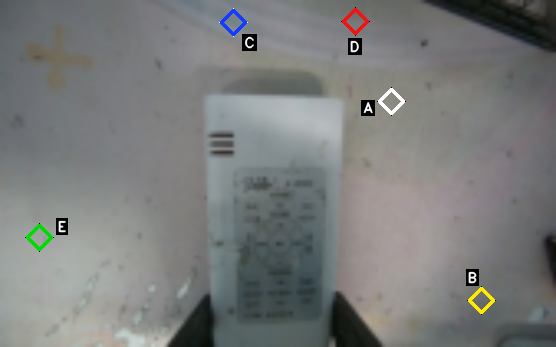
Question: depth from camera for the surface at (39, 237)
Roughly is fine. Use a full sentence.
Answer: As far as I can tell, the surface at (39, 237) is 86 mm from the camera.

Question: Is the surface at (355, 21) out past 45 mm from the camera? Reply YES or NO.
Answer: YES

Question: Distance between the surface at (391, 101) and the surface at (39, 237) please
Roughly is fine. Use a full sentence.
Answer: As the crow flies, the surface at (391, 101) to the surface at (39, 237) is 175 mm.

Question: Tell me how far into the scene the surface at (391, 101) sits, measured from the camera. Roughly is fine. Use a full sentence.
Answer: The distance from the camera to the surface at (391, 101) is 98 mm.

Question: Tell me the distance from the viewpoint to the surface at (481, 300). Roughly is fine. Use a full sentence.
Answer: The distance from the camera to the surface at (481, 300) comes out to 117 mm.

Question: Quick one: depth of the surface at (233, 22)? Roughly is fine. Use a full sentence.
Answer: Along the camera's viewing axis, the surface at (233, 22) is 87 mm out.

